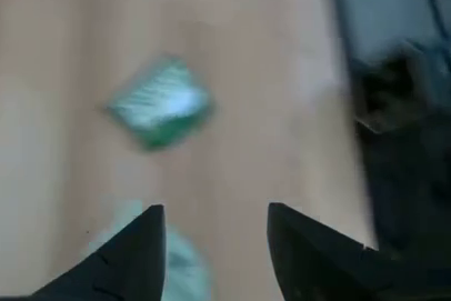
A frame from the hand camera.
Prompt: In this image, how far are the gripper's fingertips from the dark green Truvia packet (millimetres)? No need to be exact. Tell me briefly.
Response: My estimate: 91 millimeters.

